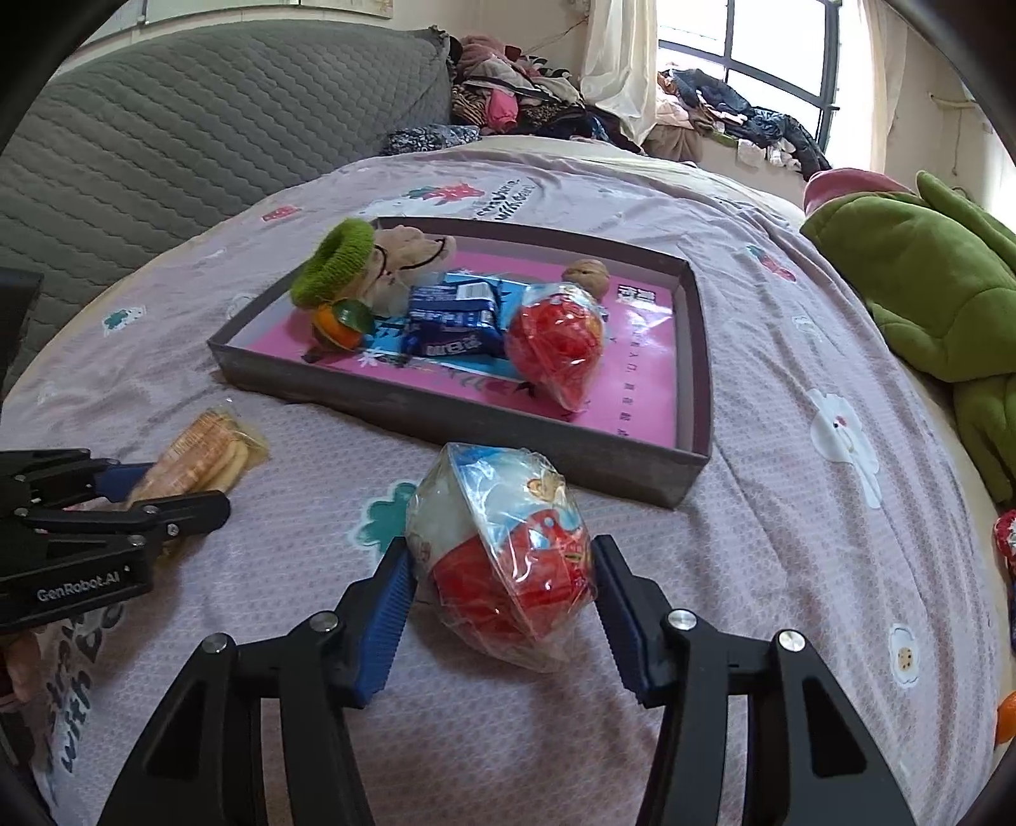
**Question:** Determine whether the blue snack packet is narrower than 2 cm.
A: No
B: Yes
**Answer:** A

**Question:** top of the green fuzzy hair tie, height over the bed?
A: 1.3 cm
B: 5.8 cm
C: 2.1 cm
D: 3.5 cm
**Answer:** B

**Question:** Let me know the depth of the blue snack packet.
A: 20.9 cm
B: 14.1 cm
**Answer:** A

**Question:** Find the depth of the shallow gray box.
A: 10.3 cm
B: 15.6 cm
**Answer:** B

